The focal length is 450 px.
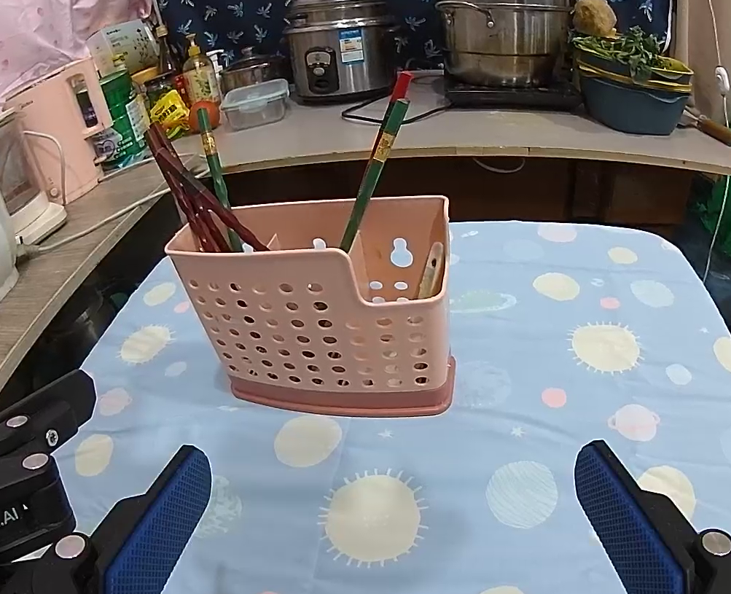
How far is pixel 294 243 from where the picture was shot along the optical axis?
33.1cm

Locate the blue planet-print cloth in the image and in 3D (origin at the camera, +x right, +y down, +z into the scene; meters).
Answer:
(464, 418), at (0.072, 0.089, 0.318)

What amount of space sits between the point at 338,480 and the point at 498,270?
10.75 inches

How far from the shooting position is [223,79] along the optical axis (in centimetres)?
108.2

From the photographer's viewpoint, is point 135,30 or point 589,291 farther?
point 135,30

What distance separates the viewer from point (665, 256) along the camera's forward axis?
444mm

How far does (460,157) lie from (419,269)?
20.53 inches

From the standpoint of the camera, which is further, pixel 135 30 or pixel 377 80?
pixel 135 30

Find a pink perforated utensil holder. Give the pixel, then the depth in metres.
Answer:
(318, 323), 0.288 metres

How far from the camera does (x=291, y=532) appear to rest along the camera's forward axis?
26.7cm

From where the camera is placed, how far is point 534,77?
31.02 inches

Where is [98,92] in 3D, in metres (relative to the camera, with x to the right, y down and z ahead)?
(-0.489, -0.378, 0.659)

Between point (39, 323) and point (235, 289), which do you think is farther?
point (39, 323)

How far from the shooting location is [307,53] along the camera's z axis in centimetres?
88.5

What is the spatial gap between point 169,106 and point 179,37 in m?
0.368

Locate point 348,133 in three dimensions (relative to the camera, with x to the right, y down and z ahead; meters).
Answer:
(-0.034, -0.297, 0.782)

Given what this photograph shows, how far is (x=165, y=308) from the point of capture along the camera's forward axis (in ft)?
1.628

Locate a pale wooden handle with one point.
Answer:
[433, 272]

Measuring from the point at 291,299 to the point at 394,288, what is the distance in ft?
0.288

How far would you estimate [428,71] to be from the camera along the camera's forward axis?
116.0 cm
